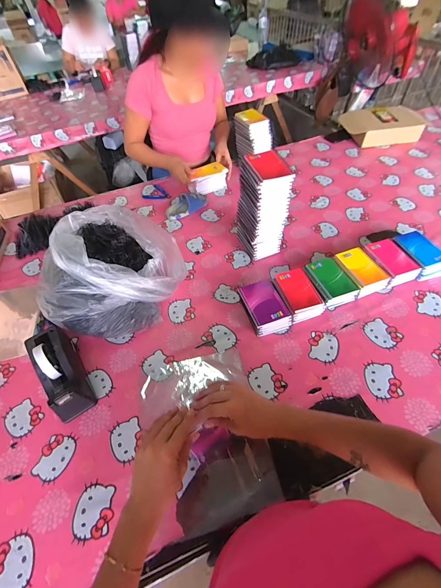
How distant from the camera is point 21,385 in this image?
69.6cm

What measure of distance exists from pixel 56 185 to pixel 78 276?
2073 millimetres

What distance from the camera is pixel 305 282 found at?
2.523 ft

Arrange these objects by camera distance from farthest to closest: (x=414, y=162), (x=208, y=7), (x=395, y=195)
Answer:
1. (x=414, y=162)
2. (x=395, y=195)
3. (x=208, y=7)

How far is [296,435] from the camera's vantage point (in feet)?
1.451

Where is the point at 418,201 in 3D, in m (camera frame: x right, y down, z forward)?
(0.752, -0.353, 1.057)

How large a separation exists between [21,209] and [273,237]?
2.265 meters

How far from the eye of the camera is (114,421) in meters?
0.622

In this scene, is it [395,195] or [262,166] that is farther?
[395,195]

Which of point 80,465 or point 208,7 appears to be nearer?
point 80,465

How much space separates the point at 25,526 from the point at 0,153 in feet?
6.896

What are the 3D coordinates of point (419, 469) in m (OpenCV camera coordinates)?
(0.269, 0.239, 0.377)

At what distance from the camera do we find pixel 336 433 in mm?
436

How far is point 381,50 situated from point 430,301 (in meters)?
1.606

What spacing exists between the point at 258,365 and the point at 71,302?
476mm

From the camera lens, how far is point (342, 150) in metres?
1.304

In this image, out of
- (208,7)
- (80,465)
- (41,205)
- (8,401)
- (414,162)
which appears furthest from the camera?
(41,205)

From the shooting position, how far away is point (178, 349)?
2.371 ft

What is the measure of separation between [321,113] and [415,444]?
2.630 m

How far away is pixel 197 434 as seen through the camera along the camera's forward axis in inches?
18.73

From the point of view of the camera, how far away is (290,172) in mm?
666

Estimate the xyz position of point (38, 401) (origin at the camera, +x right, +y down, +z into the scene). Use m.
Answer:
(-0.437, 0.258, 0.668)
